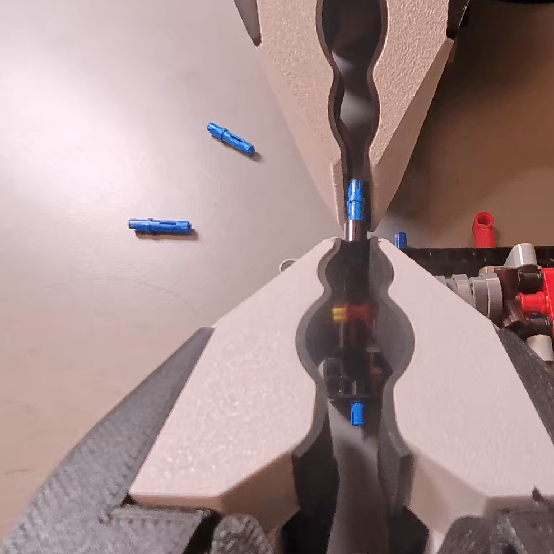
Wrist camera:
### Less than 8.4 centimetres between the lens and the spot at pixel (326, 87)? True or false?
false

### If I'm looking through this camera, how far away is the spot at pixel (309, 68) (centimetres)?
14.2 centimetres

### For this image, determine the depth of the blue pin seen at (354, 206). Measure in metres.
0.143 metres

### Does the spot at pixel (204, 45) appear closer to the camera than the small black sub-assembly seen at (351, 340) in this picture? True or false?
false

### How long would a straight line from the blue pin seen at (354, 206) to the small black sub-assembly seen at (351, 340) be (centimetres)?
4.3 centimetres

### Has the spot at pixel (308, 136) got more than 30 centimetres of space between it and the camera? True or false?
false

